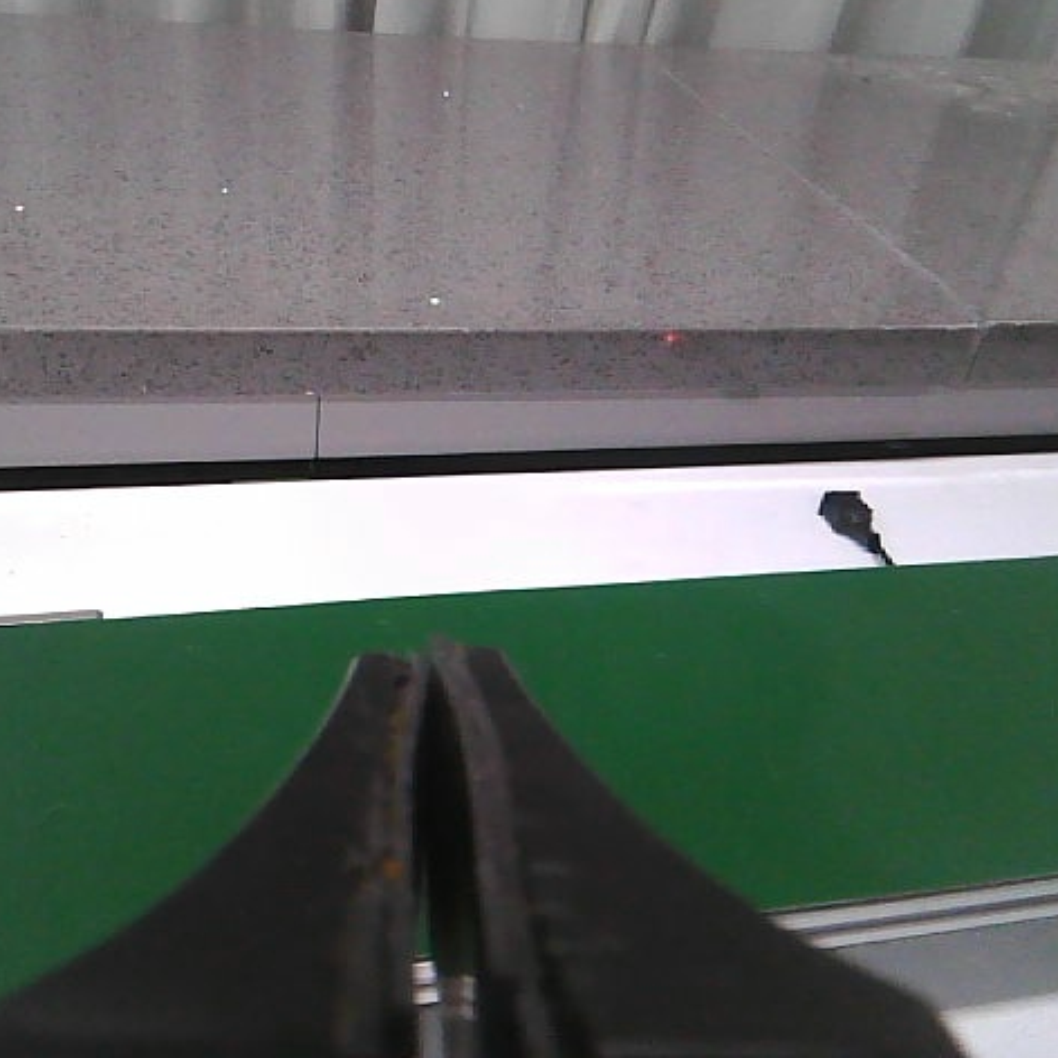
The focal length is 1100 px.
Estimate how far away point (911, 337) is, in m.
0.621
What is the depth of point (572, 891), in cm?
6.8
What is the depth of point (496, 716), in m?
0.095
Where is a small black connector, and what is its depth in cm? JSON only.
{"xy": [846, 509], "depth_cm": 62.1}
